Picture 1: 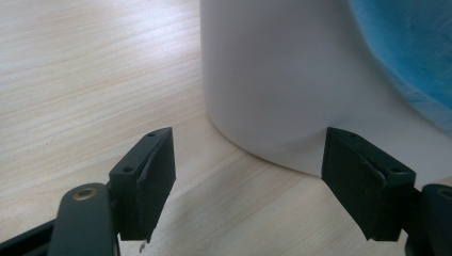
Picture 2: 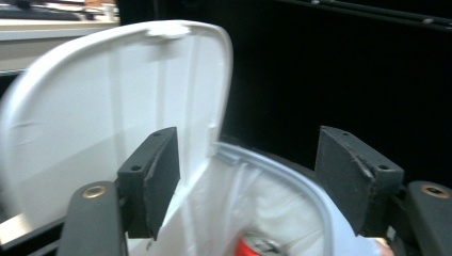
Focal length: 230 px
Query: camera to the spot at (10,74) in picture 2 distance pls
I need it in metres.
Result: 0.621
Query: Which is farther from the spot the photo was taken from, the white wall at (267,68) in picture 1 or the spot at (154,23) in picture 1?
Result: spot at (154,23) in picture 1
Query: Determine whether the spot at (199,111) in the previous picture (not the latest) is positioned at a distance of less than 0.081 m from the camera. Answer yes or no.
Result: no
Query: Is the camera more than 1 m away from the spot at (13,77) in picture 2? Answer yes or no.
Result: no
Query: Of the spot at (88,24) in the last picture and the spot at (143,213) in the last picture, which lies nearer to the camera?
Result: spot at (143,213) in the last picture
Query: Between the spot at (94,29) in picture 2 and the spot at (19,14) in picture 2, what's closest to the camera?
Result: spot at (19,14) in picture 2
